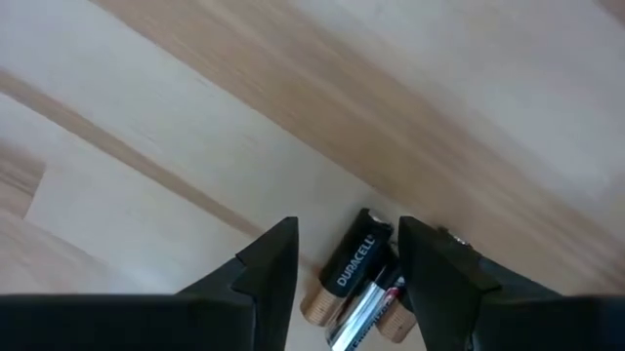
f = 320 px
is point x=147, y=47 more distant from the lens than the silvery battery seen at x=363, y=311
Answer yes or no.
No
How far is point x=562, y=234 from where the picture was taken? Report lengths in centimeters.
12.7cm
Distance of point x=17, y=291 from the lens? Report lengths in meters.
0.139m
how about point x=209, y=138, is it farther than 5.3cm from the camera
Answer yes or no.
Yes
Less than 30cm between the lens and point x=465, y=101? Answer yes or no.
Yes
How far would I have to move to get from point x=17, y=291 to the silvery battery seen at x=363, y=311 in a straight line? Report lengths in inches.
6.0in
